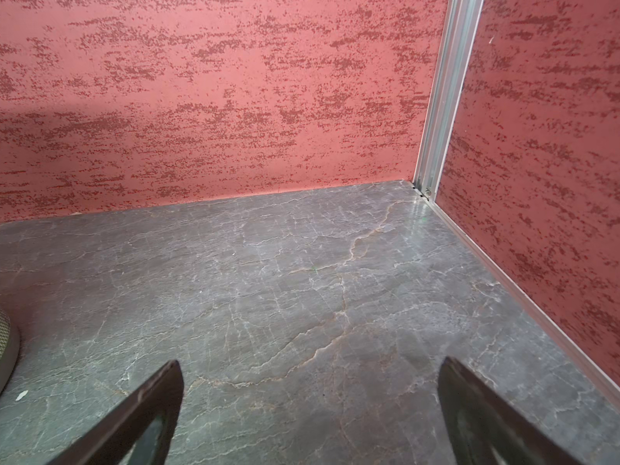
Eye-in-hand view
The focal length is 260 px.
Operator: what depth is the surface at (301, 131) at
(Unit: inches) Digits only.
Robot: 16.9
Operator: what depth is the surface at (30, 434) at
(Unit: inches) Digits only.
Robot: 7.5
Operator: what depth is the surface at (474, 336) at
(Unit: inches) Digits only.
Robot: 9.3
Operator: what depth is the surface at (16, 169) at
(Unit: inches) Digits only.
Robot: 15.7
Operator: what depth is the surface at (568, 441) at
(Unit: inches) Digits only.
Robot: 7.0
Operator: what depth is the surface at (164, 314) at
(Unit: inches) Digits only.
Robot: 10.5
